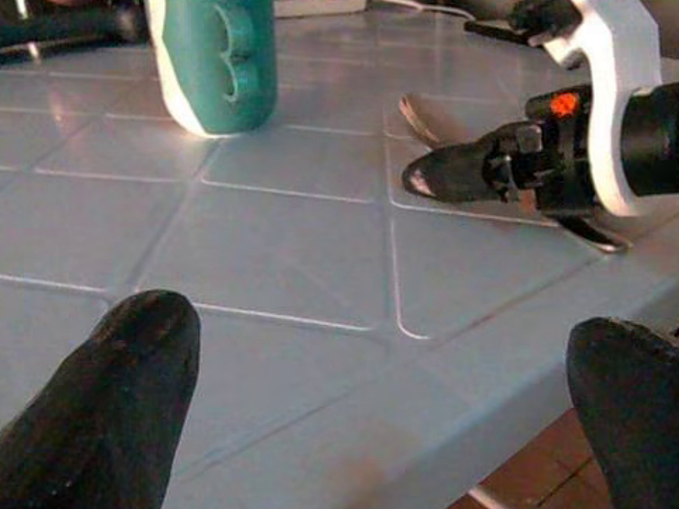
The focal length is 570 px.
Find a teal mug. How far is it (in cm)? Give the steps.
Location: (208, 17)
Endpoints: (156, 52), (274, 46)
Size in the image = √((274 - 156)² + (52 - 46)²) = 118 px
True size ≈ 7.1 cm
Distance = focal length × true size / size in the image = 570 × 7.1 / 118 = 34.3 cm
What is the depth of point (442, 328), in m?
0.211
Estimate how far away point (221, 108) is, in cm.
35.2
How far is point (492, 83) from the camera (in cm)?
49.7
